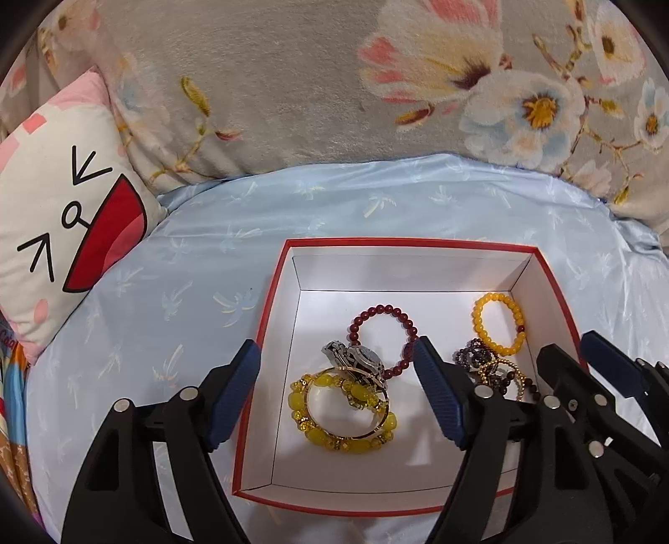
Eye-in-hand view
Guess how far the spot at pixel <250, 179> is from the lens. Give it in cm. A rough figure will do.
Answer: ~35 cm.
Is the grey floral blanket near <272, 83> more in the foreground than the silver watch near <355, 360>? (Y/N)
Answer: N.
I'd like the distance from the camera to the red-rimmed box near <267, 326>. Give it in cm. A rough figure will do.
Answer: ~16 cm.
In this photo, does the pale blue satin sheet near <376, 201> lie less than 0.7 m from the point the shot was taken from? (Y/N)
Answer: Y.
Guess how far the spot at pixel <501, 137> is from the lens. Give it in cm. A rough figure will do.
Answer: ~28 cm.
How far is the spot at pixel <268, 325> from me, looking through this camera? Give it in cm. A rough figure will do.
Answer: ~16 cm.
